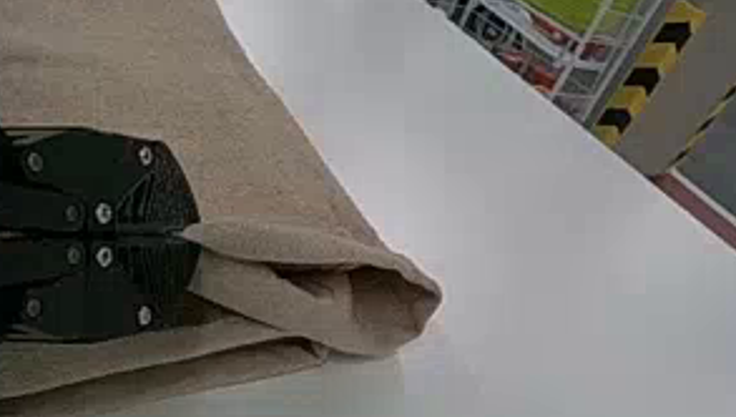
From the look of it, pixel (538,162) is 47 cm from the camera.
The vector from pixel (450,254) to pixel (579,81) has a length of 177 cm.
Of pixel (26,403) and pixel (579,81), the more distant from the viewpoint is pixel (579,81).
The z-distance from the camera to pixel (141,124) is 31 cm.
